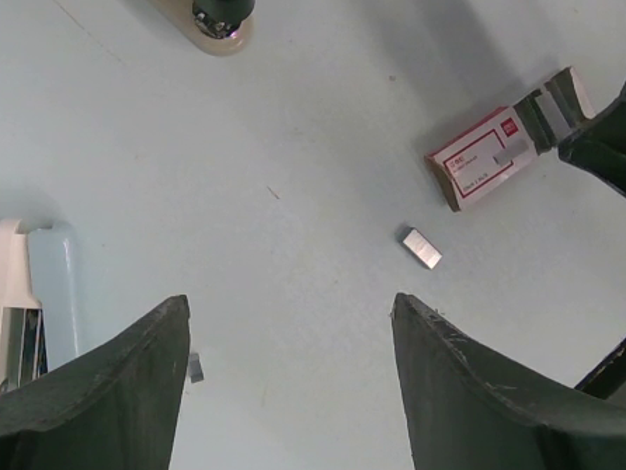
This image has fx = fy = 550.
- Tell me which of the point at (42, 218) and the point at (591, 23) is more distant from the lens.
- The point at (591, 23) is the more distant one.
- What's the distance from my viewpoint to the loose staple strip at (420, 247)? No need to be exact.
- It's roughly 0.35 m from the lens.
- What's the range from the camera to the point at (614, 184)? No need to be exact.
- Looks like 0.32 m.
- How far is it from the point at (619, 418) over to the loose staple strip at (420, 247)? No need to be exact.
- About 0.28 m, straight-line.
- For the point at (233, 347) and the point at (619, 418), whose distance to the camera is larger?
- That's the point at (233, 347).
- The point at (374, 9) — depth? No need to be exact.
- I'd estimate 0.34 m.
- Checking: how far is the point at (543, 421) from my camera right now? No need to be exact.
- 0.07 m or so.
